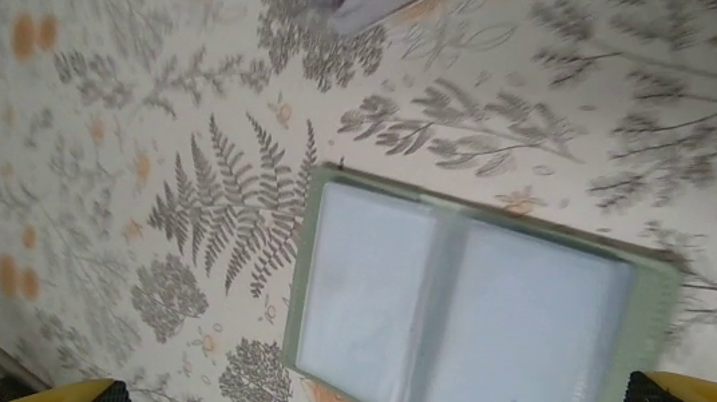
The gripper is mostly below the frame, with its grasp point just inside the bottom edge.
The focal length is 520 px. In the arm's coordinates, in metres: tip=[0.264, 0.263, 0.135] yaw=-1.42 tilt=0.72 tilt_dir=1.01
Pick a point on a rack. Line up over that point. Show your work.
Rack: at (515, 349)
Where the gripper would land: (550, 300)
Error right in the image: about -0.013 m
Error up in the image: about -0.020 m
Image right, in the arm's axes = (cos(yaw), sin(yaw)) = (cos(-1.42), sin(-1.42)) = (0.150, -0.989)
Image up, in the arm's axes = (-sin(yaw), cos(yaw)) = (0.989, 0.150)
Move = error right * image right + error up * image up = -0.013 * (0.150, -0.989) + (-0.020) * (0.989, 0.150) = (-0.022, 0.010) m
New position = tip + move = (0.264, 0.263) + (-0.022, 0.010) = (0.242, 0.273) m
Distance to move = sqrt((-0.022)^2 + 0.010^2) = 0.024 m
Already lined up (within 0.02 m)? 0.024 >= 0.02, so no
